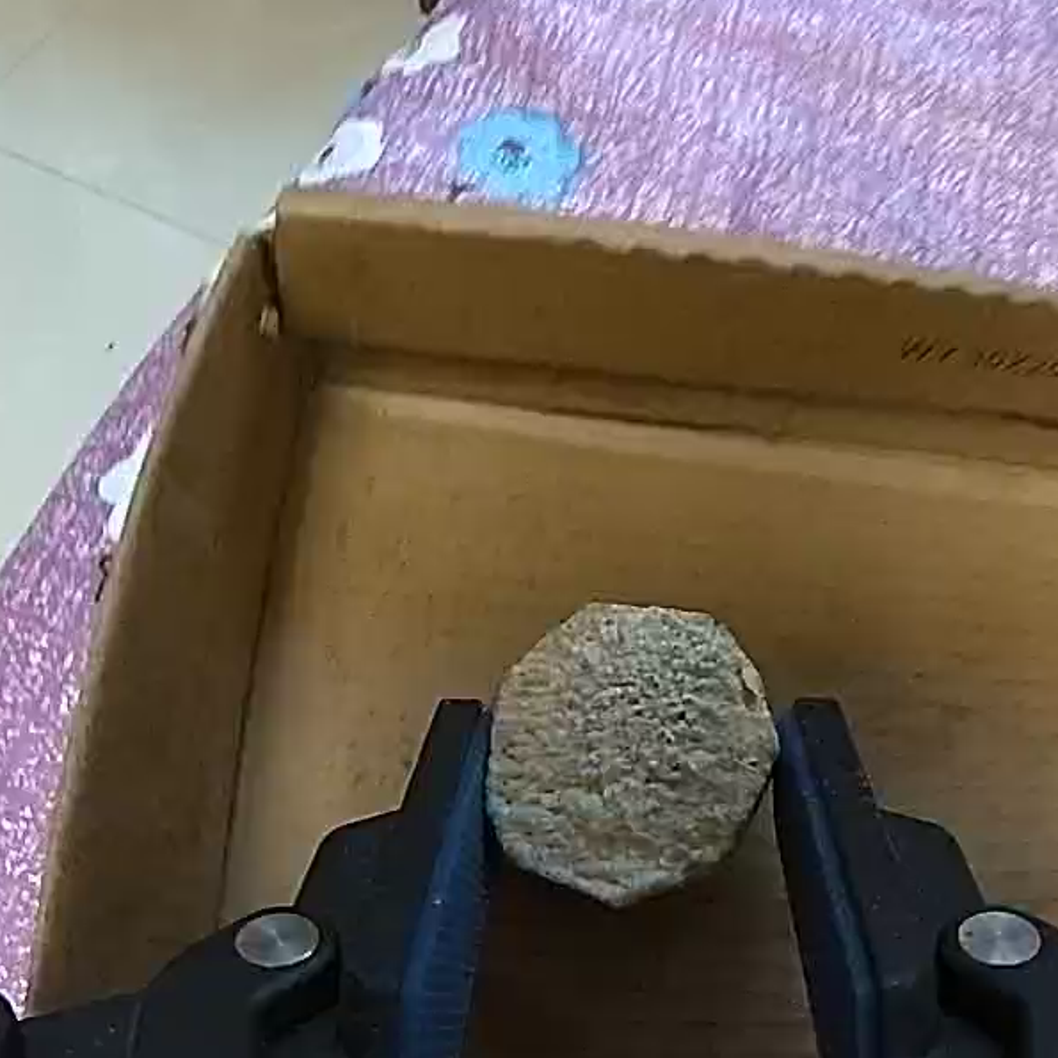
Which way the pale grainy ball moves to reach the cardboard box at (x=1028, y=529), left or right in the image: right.
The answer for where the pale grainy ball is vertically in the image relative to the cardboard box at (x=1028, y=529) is down.
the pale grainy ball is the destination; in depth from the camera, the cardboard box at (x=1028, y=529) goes closer
